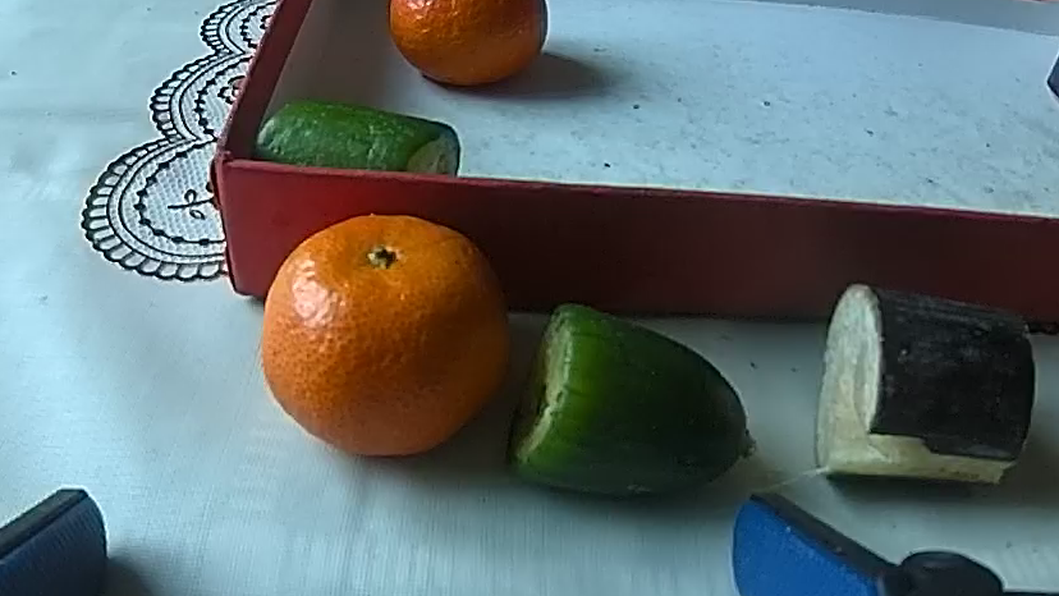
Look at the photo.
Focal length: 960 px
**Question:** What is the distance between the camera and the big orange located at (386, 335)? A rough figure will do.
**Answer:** 15 cm or so.

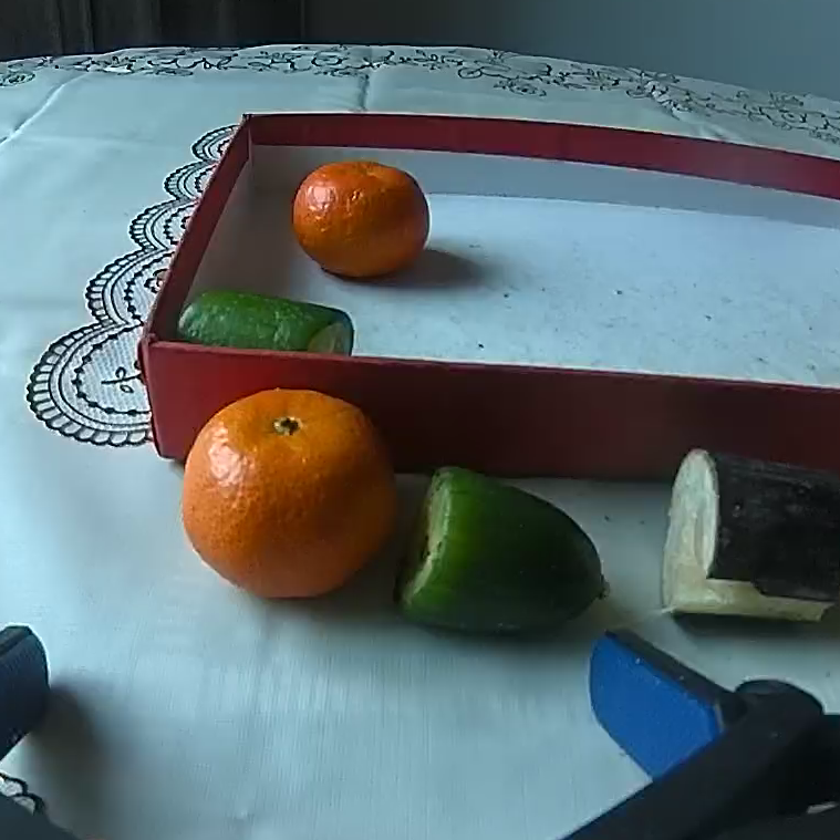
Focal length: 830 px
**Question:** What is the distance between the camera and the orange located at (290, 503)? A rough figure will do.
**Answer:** 15 cm or so.

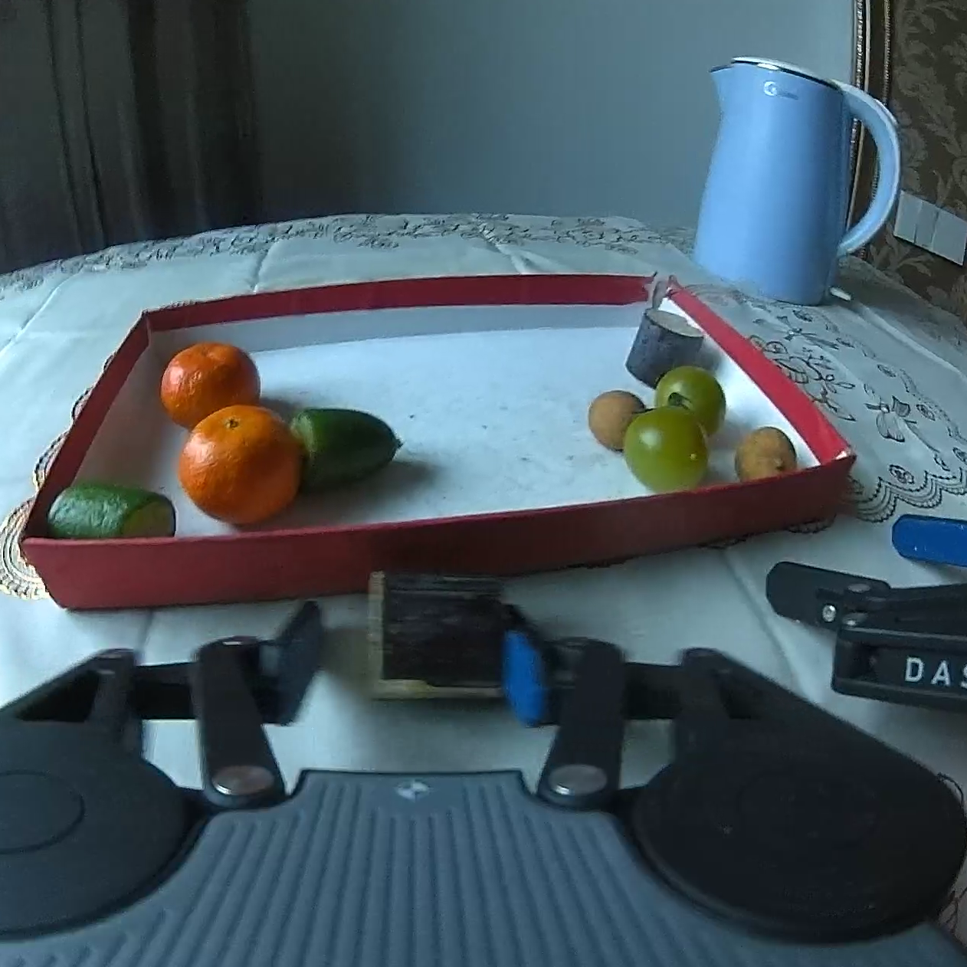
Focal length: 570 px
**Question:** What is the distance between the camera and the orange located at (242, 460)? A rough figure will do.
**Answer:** 18 cm or so.

